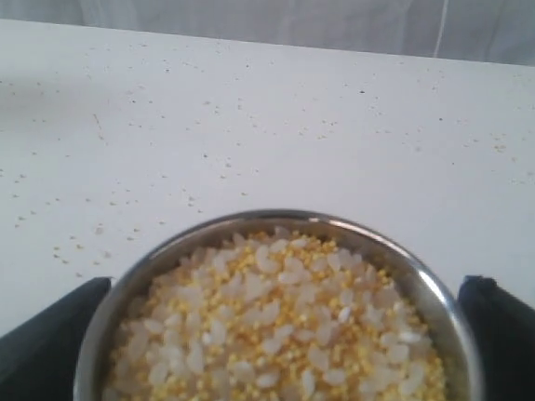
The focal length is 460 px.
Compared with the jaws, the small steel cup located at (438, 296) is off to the right.
